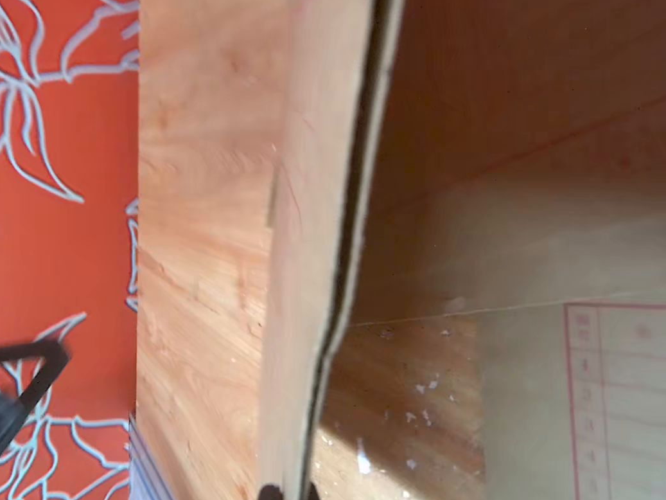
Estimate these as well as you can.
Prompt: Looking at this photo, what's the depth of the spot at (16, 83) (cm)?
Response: 52.7 centimeters

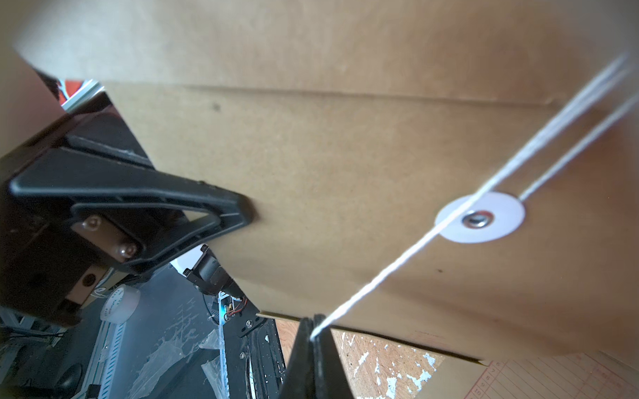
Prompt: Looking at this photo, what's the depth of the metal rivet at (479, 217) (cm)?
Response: 7.7 centimeters

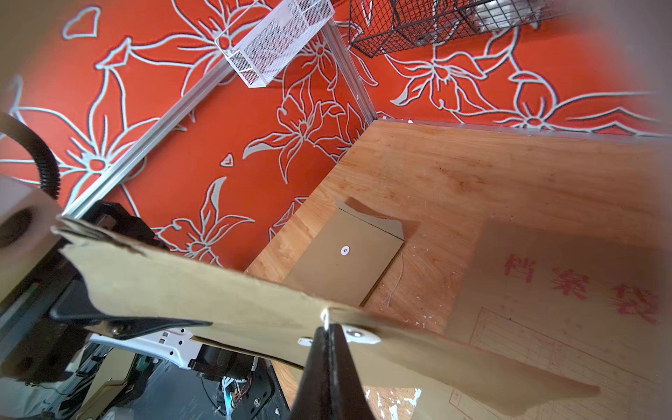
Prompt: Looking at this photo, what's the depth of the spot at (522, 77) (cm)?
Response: 46.4 centimeters

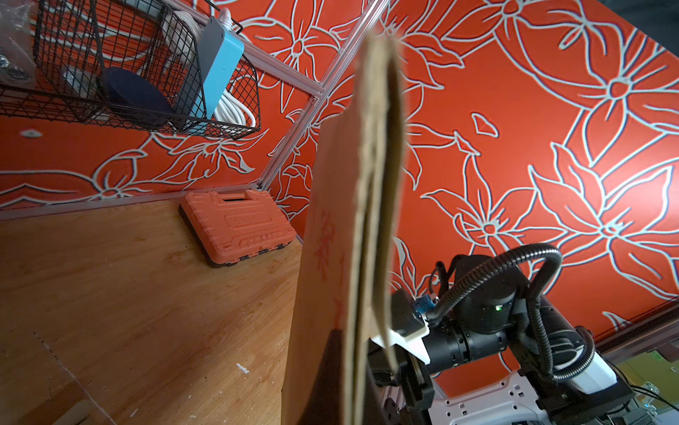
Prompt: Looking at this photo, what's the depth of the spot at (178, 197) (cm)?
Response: 62.3 centimeters

